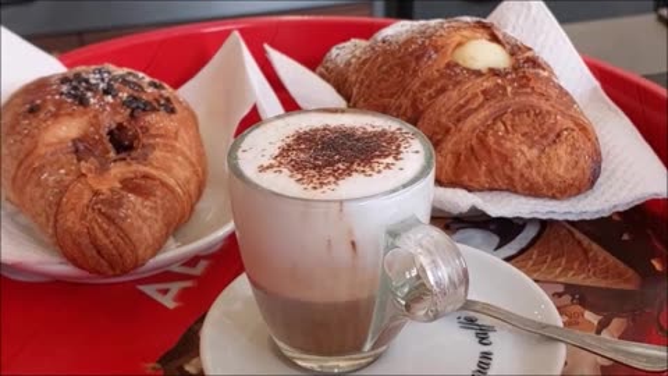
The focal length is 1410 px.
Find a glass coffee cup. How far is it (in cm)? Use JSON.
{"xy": [340, 234], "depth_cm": 48.9}
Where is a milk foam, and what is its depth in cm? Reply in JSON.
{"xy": [345, 187], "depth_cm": 49.0}
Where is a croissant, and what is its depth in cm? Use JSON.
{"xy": [472, 105], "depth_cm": 68.6}
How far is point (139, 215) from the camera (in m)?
0.62
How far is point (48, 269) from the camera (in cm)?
61.6
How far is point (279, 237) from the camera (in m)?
0.50
